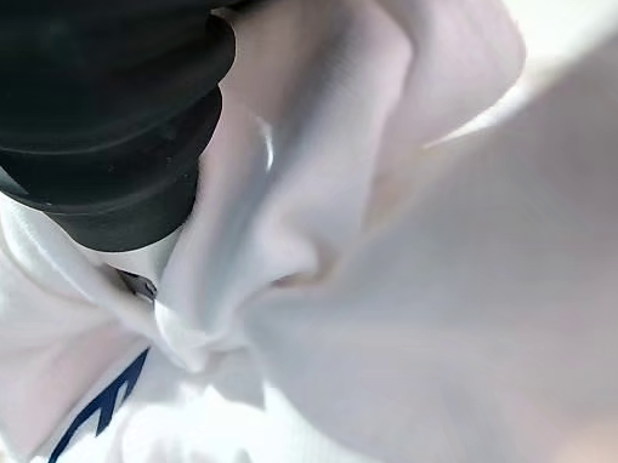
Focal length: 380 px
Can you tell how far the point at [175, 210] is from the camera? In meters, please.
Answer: 0.067 meters
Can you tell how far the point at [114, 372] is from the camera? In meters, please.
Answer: 0.129 meters
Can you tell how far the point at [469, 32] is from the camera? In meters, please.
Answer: 0.073 meters
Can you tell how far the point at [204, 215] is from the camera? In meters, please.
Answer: 0.071 meters
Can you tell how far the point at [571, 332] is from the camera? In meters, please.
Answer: 0.125 meters
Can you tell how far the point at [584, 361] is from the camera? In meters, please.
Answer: 0.119 meters
